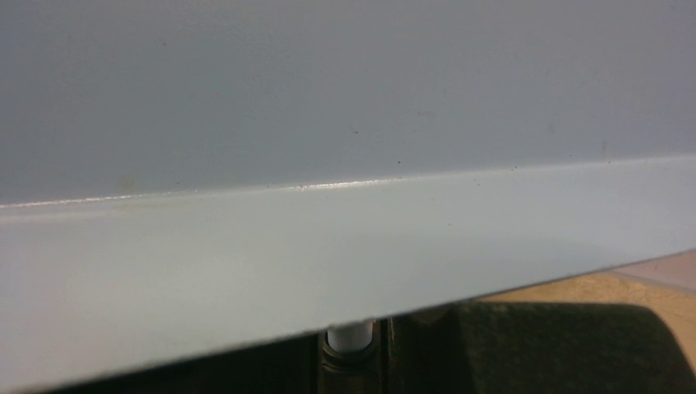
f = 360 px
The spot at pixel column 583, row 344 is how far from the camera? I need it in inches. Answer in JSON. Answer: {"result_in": 1.3}
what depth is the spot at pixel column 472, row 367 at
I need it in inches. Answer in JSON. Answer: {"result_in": 1.2}
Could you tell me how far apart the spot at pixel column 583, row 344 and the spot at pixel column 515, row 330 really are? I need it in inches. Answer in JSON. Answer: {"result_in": 0.3}
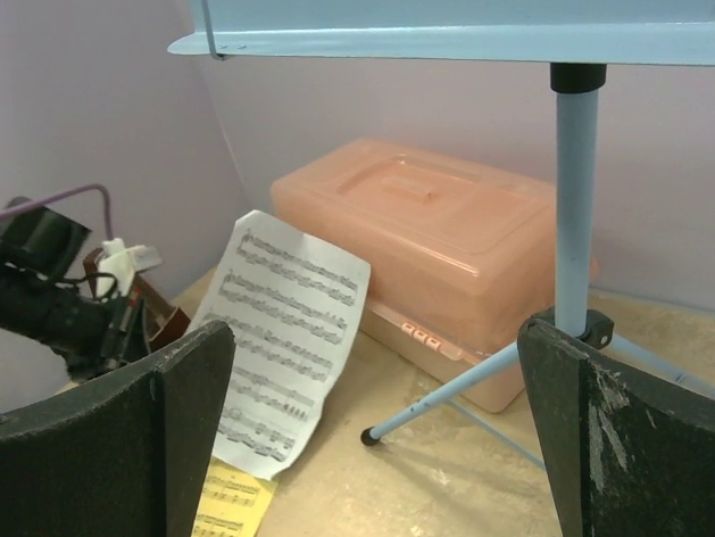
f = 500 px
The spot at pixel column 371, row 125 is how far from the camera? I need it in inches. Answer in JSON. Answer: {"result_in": 31.0}
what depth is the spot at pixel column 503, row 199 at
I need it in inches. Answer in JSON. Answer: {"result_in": 21.5}
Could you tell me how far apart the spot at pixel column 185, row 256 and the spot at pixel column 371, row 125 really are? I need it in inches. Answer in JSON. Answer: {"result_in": 18.3}
